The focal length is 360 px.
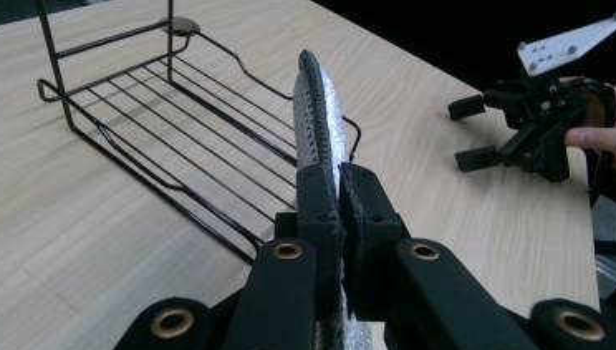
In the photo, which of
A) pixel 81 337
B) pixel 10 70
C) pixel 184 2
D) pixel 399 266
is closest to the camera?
pixel 399 266

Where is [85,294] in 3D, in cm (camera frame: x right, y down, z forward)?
(-13.0, 7.0, 20.7)

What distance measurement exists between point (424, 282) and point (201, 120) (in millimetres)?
303

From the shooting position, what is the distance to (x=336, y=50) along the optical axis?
19.80 inches

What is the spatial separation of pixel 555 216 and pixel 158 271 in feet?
1.301

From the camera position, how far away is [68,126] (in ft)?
0.932

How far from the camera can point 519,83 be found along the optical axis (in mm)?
417

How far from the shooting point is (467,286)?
62 mm

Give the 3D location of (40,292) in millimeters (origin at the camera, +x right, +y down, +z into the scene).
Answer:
(-152, 67, 200)

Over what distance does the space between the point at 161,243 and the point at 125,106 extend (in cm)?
14.6

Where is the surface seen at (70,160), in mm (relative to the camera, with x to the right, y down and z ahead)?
(-178, -11, 264)

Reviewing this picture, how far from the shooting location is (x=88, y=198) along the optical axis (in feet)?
0.812

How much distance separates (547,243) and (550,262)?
0.97 inches

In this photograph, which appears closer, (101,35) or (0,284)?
(0,284)

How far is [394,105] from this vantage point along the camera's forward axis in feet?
1.481

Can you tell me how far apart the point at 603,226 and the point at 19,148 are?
6.249 ft

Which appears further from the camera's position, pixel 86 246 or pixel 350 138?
pixel 350 138

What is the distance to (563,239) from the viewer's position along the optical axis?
0.368 m

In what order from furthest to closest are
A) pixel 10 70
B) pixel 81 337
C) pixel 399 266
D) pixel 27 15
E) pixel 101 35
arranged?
1. pixel 27 15
2. pixel 101 35
3. pixel 10 70
4. pixel 81 337
5. pixel 399 266

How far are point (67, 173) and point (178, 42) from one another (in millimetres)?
216

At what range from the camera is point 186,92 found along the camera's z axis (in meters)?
0.350

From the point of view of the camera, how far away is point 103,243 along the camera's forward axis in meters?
0.229

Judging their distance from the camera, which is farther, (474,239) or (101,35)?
(101,35)
